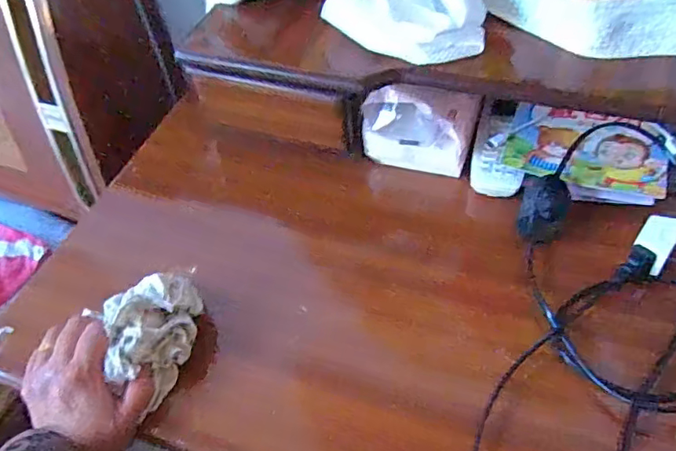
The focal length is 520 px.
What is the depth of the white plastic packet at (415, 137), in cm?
49.5
